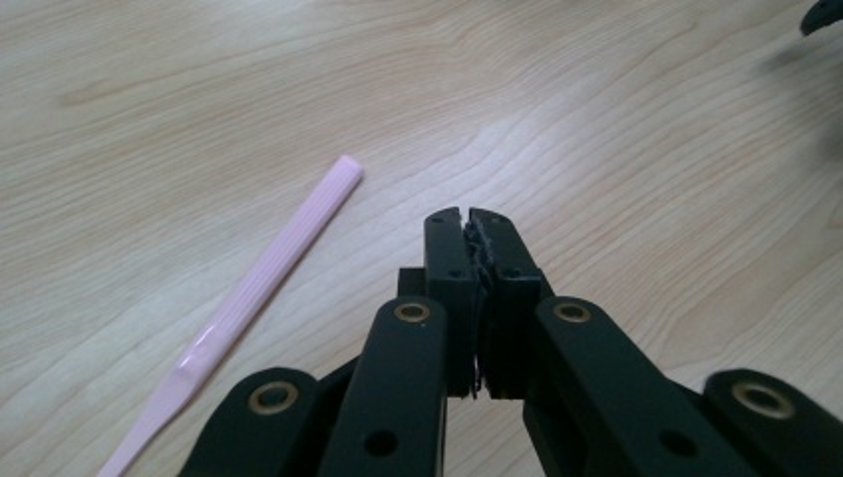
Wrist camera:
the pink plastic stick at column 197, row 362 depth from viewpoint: 15.6 centimetres
